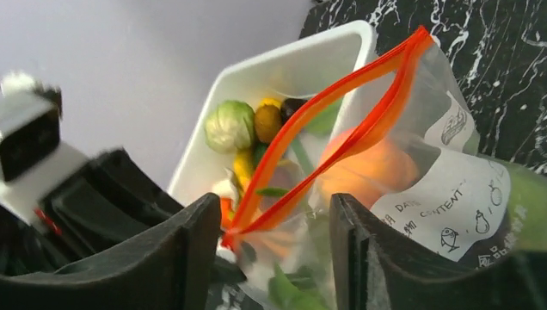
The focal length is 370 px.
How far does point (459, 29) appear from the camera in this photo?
49.1 centimetres

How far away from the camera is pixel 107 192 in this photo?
0.251m

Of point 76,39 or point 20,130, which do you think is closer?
point 20,130

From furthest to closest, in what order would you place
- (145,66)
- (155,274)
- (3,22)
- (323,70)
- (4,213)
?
(145,66)
(3,22)
(323,70)
(4,213)
(155,274)

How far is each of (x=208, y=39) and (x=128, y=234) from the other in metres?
0.637

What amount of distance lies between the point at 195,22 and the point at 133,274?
774 mm

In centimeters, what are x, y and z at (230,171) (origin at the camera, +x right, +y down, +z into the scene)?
(-7.8, 3.1, 69.2)

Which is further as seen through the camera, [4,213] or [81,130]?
[81,130]

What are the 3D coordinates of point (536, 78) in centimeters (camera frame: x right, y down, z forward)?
(28.1, -8.1, 38.0)

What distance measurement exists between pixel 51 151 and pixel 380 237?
223mm

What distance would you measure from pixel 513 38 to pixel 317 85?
0.284 metres

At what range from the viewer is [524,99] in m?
0.382

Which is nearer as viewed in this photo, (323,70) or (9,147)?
(9,147)

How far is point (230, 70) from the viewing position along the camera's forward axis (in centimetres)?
70.3

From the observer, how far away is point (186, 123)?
30.83 inches

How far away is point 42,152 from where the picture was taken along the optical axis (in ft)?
0.768

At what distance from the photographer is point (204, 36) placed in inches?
31.12

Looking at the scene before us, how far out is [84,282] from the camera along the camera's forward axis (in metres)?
0.063

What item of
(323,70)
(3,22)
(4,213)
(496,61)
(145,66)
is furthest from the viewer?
(145,66)

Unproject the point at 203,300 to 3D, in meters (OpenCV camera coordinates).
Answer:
(-0.023, 0.048, 0.124)

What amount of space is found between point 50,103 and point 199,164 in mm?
496

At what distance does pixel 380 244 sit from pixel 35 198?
0.222 metres

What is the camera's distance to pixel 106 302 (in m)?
0.062
